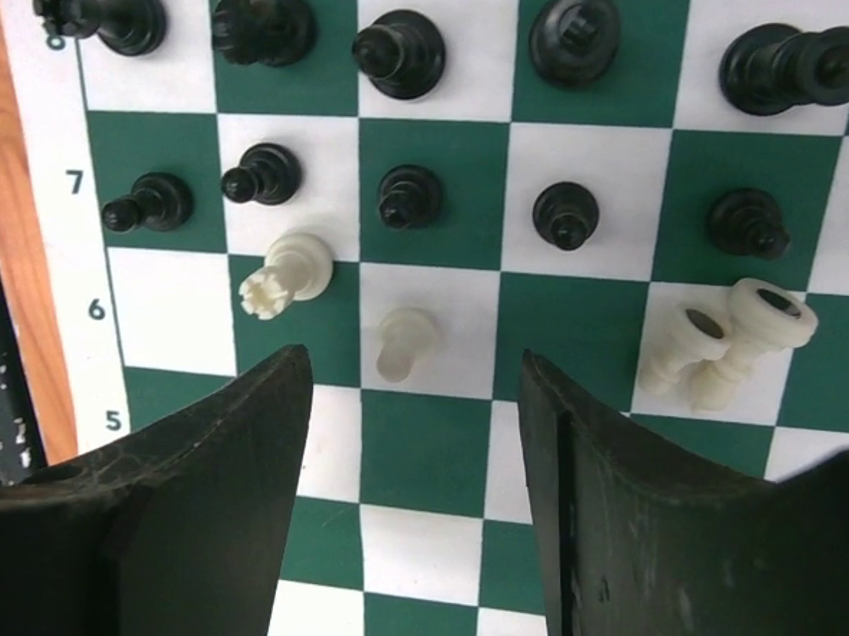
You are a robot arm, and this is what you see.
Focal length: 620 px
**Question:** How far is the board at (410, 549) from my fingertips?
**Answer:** about 0.074m

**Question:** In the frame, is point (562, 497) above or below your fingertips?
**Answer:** below

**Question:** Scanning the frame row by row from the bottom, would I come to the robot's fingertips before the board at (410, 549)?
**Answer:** no

